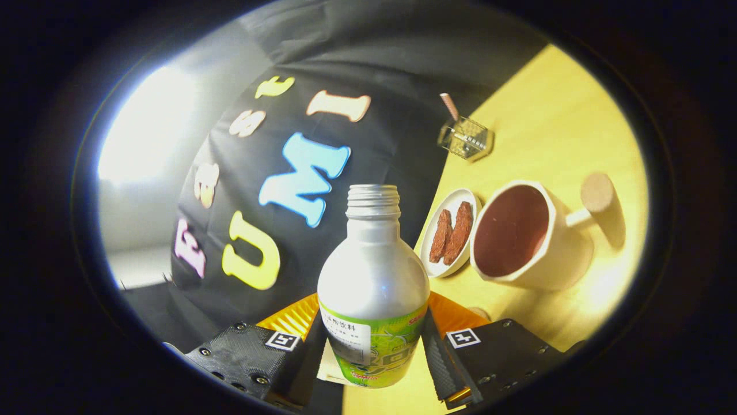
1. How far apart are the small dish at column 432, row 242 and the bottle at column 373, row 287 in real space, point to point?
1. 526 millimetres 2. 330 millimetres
2
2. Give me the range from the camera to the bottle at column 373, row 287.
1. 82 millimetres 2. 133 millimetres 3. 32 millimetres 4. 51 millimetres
1
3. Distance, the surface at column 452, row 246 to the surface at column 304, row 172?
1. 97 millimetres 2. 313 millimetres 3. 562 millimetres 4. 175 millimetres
3
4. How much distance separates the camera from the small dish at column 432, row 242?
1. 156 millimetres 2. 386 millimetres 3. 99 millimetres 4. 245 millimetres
2
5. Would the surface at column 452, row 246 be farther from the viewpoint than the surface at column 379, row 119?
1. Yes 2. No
2
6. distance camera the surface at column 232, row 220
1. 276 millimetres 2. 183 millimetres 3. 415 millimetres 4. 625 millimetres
4
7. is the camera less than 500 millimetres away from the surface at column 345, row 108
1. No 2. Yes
1
